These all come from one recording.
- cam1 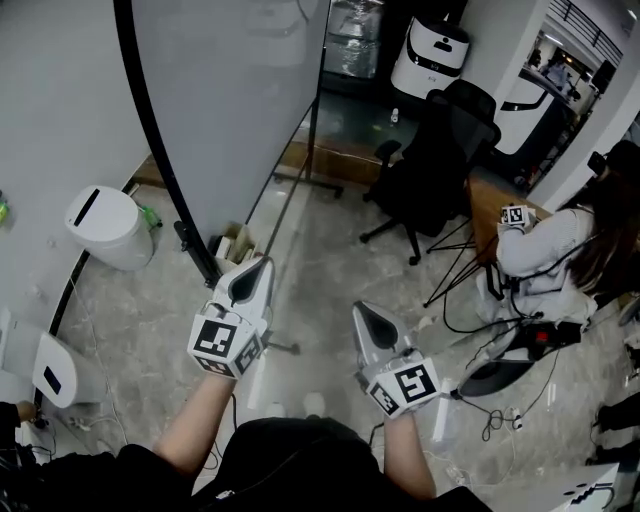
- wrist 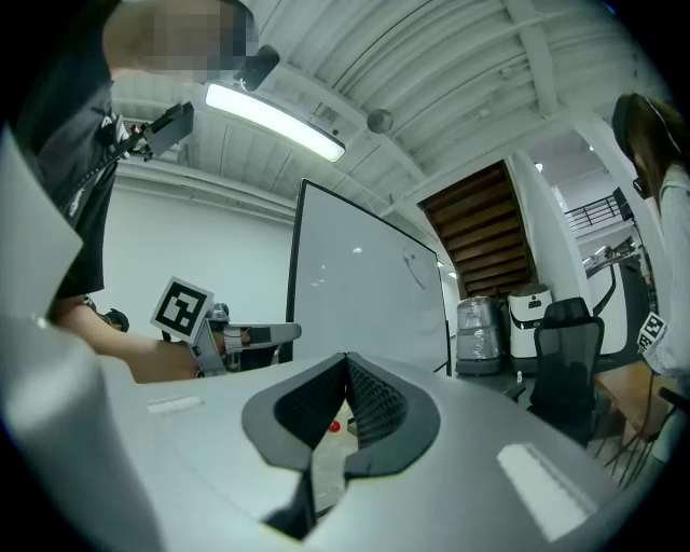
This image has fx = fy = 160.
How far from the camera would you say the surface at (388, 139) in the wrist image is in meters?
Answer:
around 1.20 meters
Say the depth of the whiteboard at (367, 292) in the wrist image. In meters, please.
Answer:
around 0.67 meters
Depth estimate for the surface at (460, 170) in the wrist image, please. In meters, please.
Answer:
around 1.34 meters
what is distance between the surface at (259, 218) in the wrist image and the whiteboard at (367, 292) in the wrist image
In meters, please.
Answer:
around 2.10 meters
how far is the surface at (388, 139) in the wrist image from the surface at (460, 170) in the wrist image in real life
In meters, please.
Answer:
around 0.85 meters
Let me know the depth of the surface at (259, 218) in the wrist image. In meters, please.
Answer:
around 2.07 meters
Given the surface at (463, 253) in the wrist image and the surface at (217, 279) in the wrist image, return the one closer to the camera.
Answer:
the surface at (217, 279) in the wrist image
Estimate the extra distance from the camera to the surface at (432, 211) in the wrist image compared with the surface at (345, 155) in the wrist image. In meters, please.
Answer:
around 0.54 meters
